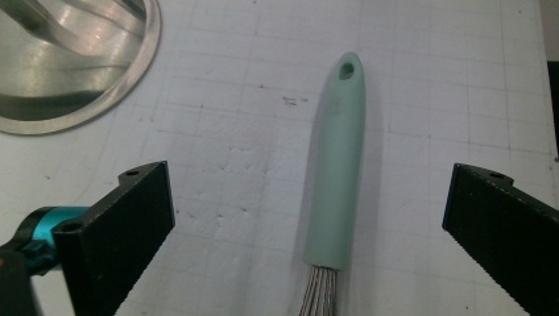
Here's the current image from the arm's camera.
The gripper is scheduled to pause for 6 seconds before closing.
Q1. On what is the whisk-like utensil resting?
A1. A white work surface

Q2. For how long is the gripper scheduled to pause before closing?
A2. 6 seconds

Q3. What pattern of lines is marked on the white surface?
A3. A faint grid

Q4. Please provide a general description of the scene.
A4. A utensil with a pale green handle and metal wires lies on a white surface marked with faint lines, between two black gripper fingers. A round, shiny metal object is partly visible in the upper left corner, and a teal and black object appears at the lower left.

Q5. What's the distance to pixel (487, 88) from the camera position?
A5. approximately 0.182 m

